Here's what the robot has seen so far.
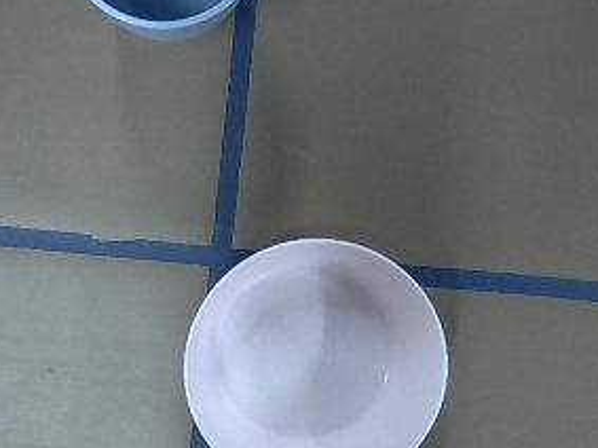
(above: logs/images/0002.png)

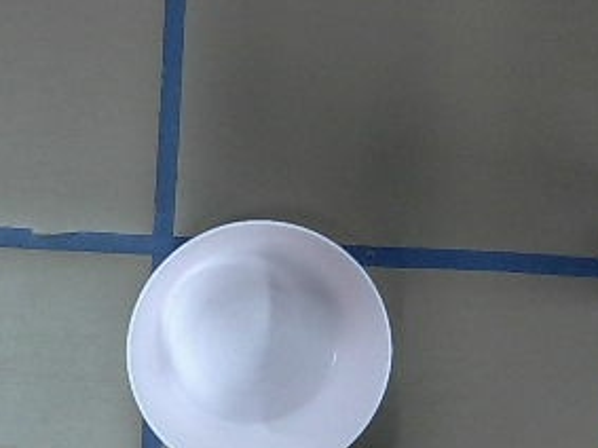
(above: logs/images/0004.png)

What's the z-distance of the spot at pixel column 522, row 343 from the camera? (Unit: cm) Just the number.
49.9
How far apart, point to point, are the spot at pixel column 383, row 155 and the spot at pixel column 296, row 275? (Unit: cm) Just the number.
7.2
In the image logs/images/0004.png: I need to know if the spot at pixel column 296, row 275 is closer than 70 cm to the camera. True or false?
true
